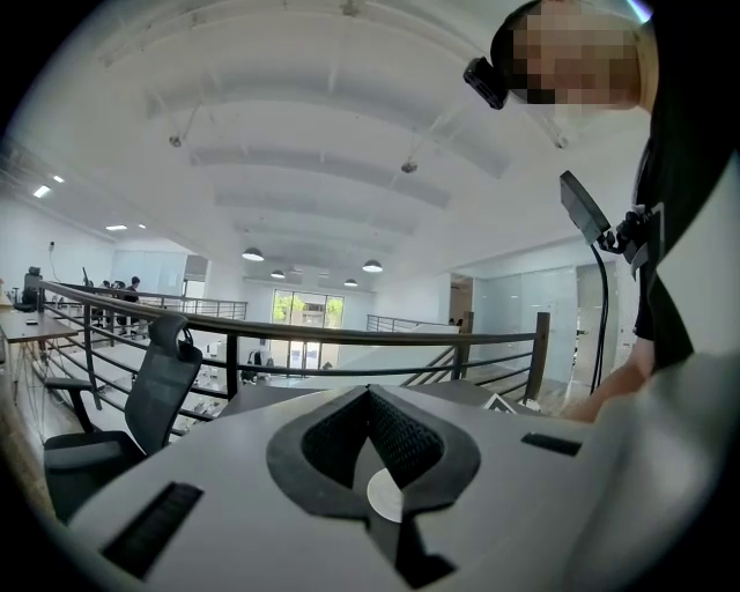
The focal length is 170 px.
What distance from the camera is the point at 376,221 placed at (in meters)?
4.818

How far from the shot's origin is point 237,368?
0.750 m

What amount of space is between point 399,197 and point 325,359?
827.6 cm

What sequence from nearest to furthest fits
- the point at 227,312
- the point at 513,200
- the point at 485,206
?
the point at 513,200
the point at 485,206
the point at 227,312

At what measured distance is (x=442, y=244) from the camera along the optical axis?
388.7 cm

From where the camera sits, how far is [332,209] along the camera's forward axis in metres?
4.424

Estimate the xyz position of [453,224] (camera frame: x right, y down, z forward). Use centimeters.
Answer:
(185.6, -162.9, 351.5)

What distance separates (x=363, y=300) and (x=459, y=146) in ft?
21.736

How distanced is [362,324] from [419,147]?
6.873 metres

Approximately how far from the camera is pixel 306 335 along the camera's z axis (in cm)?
82.4

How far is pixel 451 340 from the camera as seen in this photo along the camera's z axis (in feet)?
3.549

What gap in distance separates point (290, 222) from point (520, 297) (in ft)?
22.623

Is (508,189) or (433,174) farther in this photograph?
(433,174)

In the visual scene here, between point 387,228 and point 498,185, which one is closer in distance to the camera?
point 498,185

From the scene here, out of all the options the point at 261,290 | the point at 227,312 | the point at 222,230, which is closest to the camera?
the point at 222,230

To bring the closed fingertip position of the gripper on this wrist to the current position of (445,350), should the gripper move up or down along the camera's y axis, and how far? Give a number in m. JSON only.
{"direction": "down", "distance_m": 0.934}

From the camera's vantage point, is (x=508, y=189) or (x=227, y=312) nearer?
(x=508, y=189)

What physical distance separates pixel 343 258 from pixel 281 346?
5.299 metres

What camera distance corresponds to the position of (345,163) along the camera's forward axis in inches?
114.15

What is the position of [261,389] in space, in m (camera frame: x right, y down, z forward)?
(-0.519, 0.437, 0.701)

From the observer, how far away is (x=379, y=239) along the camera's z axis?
5870mm

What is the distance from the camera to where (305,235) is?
5.526m

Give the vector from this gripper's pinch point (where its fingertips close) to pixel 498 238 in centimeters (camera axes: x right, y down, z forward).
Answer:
(216.4, -105.5, 237.7)

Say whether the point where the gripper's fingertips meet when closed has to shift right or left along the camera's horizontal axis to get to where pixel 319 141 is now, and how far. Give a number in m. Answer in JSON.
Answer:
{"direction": "left", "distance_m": 0.884}

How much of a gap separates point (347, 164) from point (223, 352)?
28.136 ft

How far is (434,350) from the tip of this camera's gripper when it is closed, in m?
3.235

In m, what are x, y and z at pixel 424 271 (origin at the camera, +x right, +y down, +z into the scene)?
(1.455, -0.714, 4.524)
